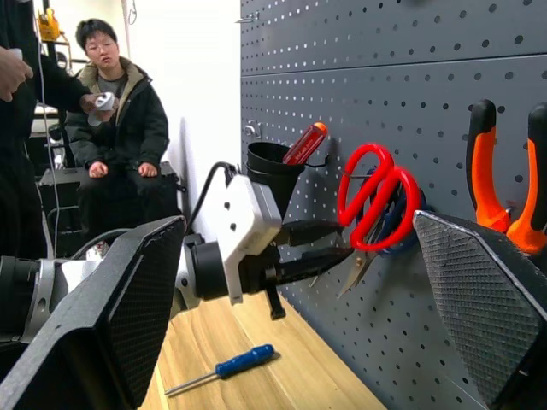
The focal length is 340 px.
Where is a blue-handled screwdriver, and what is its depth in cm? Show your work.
Pixel: (261, 354)
Edges: (166, 395), (273, 348)
Apparent size = √((273 − 166)² + (395 − 348)²) = 117 px
Real size ≈ 15.4 cm
Depth = focal length × real size / apparent size = 340 × 15.4 / 117 = 44.8 cm
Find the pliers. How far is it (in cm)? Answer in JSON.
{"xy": [526, 231], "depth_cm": 20.2}
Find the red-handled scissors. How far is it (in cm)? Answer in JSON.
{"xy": [385, 181], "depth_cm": 29.1}
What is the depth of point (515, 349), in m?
0.063
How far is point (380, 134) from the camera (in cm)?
36.1
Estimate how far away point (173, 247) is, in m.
0.091
